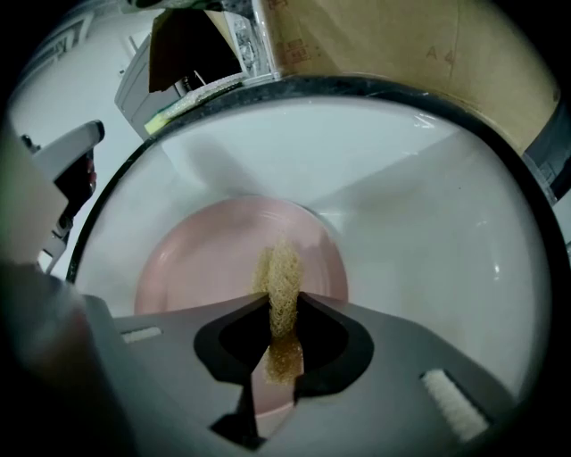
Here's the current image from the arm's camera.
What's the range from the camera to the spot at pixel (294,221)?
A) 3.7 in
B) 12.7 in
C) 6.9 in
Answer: C) 6.9 in
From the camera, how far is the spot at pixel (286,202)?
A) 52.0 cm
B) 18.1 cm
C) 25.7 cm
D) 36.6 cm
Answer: B) 18.1 cm
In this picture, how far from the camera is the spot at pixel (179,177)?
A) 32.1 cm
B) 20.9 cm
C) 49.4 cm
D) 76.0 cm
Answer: B) 20.9 cm
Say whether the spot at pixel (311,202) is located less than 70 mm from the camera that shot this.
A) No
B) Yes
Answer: A) No
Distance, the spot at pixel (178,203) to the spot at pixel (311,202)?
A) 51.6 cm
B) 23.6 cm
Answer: B) 23.6 cm
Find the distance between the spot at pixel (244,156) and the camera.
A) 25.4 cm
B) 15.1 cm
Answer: B) 15.1 cm
